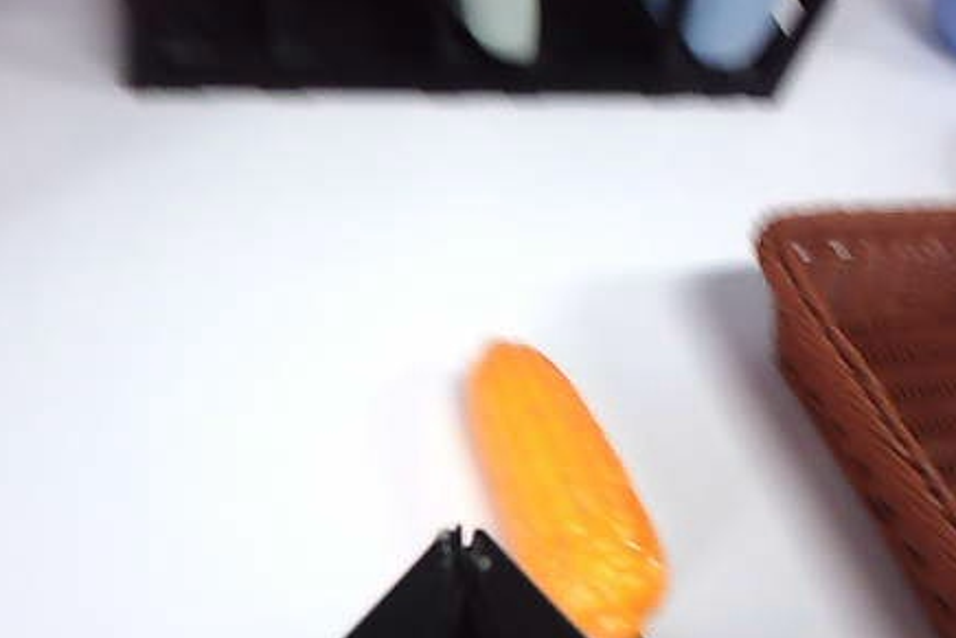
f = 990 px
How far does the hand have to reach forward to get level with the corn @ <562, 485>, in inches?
7.8
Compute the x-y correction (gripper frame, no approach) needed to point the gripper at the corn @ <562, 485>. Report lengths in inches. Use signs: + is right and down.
(1.4, 3.6)
